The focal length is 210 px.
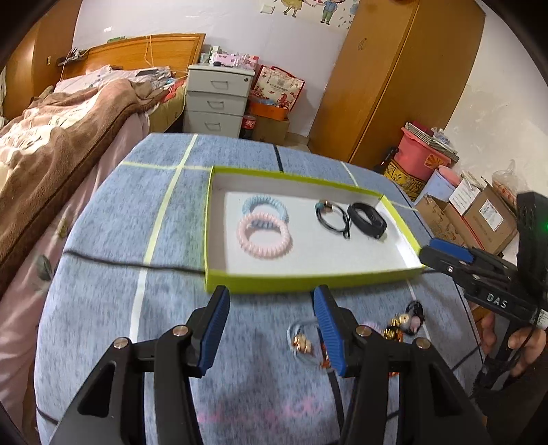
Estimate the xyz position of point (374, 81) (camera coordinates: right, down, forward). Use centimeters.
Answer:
(54.9, -81.8, 79.0)

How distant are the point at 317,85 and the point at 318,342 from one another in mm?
1846

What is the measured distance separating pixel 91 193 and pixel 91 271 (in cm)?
39.0

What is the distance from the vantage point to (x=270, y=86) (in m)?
1.27

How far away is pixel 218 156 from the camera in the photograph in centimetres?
31.5

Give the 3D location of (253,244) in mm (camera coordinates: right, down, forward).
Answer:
(-17, 8, 205)

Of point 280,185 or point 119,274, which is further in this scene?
point 280,185

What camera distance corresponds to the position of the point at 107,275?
14.2cm

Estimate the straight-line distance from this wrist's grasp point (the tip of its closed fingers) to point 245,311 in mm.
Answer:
49

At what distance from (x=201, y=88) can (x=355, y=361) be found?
4.462 feet

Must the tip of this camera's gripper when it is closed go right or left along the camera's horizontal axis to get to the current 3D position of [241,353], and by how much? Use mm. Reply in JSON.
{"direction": "left", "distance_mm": 22}

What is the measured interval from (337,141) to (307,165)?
3.369 ft

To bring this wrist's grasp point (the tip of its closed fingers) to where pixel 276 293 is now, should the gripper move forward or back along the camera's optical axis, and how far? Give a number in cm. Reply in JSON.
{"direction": "forward", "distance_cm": 5.4}

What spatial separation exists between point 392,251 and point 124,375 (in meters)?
0.32

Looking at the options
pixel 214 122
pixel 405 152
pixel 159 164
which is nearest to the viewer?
pixel 159 164

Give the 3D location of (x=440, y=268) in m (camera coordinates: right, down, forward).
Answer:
(0.155, 0.030, 0.145)

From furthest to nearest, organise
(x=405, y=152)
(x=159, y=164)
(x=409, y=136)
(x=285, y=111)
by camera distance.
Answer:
1. (x=285, y=111)
2. (x=405, y=152)
3. (x=409, y=136)
4. (x=159, y=164)

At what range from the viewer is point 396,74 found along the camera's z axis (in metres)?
0.67

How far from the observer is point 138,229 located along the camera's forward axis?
0.18m

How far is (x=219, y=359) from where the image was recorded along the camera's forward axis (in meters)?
0.13

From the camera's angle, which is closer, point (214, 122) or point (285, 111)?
point (214, 122)

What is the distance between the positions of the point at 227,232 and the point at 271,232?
0.05m

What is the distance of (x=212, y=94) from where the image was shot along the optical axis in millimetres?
1016

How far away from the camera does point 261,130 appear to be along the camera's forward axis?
1.47 meters

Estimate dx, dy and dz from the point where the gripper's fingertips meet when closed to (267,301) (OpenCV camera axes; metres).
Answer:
(-0.003, 0.023, 0.047)

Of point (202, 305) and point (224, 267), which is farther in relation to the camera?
point (224, 267)

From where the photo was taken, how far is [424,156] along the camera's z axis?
81.9 cm
